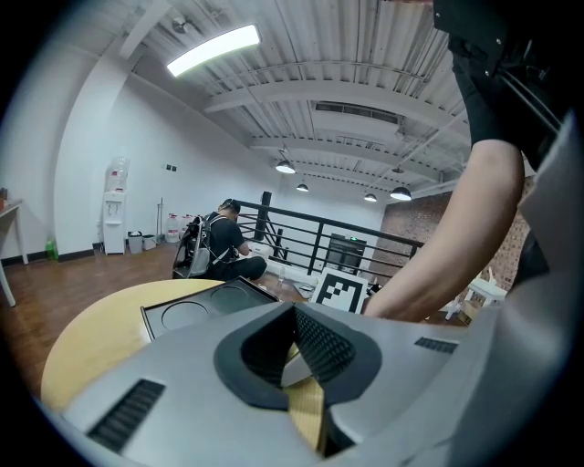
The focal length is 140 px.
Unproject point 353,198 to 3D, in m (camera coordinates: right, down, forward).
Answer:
(3.016, -1.526, 6.398)

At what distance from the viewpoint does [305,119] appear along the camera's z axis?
3677mm

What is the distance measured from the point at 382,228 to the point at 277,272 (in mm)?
5892

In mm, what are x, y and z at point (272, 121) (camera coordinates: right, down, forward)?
(-682, -3727, 4063)

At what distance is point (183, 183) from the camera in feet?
11.255

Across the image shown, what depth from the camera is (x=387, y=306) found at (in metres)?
0.149

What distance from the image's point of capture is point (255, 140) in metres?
5.208

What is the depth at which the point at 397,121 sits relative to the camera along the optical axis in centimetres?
247.5

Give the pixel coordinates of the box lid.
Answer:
[191,310]

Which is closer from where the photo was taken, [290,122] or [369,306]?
[369,306]

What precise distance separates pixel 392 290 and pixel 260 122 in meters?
5.756

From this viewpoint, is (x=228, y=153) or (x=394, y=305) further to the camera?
(x=228, y=153)

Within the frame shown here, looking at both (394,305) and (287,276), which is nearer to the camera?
(394,305)

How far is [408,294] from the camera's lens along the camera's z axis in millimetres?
137

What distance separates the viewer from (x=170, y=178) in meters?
3.006

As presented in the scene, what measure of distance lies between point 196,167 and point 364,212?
7146 mm

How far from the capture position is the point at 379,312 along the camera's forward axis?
151 millimetres

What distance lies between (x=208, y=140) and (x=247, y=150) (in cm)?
183.6
